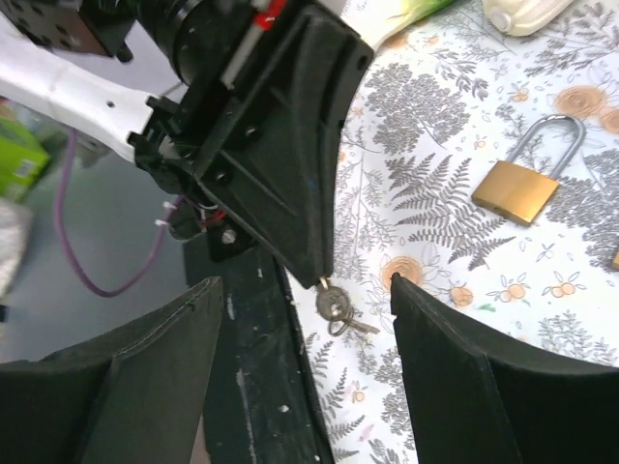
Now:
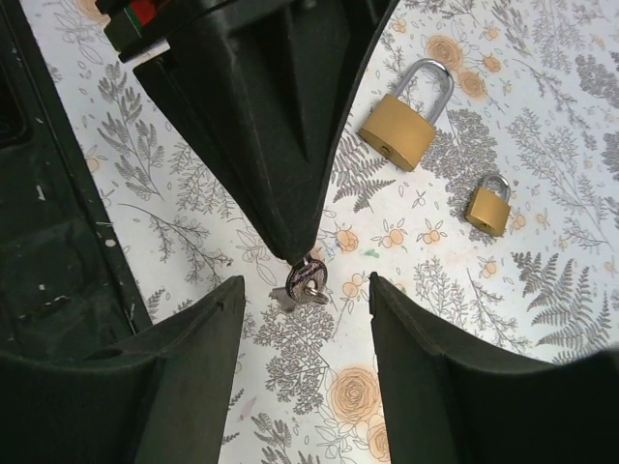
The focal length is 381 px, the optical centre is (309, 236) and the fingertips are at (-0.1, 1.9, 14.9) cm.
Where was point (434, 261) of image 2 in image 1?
[568, 316]
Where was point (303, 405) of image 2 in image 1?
[412, 441]
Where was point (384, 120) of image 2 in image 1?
[491, 184]
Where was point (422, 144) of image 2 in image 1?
[536, 198]
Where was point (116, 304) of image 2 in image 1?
[291, 340]
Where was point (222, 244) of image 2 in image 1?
[356, 301]
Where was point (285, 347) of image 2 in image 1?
[400, 386]
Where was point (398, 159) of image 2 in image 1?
[513, 217]
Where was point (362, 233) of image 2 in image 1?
[477, 289]
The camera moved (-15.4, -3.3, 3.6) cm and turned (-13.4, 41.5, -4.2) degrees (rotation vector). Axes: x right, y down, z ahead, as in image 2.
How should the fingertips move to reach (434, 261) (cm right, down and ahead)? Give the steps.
In image 1: (568, 316)
Lens distortion: small
With the camera's turn undone = (568, 316) rotated by (13.4, -41.5, 4.2) degrees = (256, 223)
Shift in x = 256 - 434 = -178 px
Pixels from centre = 256 - 309 = -53 px
Depth = (focal length × move right - pixels from centre × move ahead) / shift = (381 × (-15.4) - (-53) × 3.6) / (-178) = (-5867.4 - (-190.8)) / (-178) = -5676.6 / (-178) = 31.9 cm
Right of the camera = (x - centre x) × depth / focal length = (434 - 309) × 31.9 / 381 = 10.5 cm
Down from the camera = (y - centre y) × depth / focal length = (261 - 236) × 31.9 / 381 = 2.1 cm
Offset = (right, down, depth) - fingertips = (10.5, 2.1, 31.9) - (-0.1, 1.9, 14.9) = (10.6, 0.2, 17.0) cm
Is that point where the fingertips would close? no
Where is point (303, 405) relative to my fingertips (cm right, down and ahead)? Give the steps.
In image 1: (412, 441)
Lens distortion: small
With the camera's turn undone = (412, 441) rotated by (13.4, -41.5, 4.2) degrees = (110, 343)
Shift in x = 110 - 303 = -193 px
Pixels from centre = 110 - 309 = -199 px
Depth = (focal length × move right - pixels from centre × move ahead) / shift = (381 × (-15.4) - (-199) × 3.6) / (-193) = (-5867.4 - (-716.4)) / (-193) = -5151 / (-193) = 26.7 cm
Right of the camera = (x - centre x) × depth / focal length = (303 - 309) × 26.7 / 381 = -0.4 cm
Down from the camera = (y - centre y) × depth / focal length = (405 - 236) × 26.7 / 381 = 11.8 cm
Offset = (right, down, depth) - fingertips = (-0.4, 11.8, 26.7) - (-0.1, 1.9, 14.9) = (-0.3, 9.9, 11.8) cm
Is that point where the fingertips would close? no
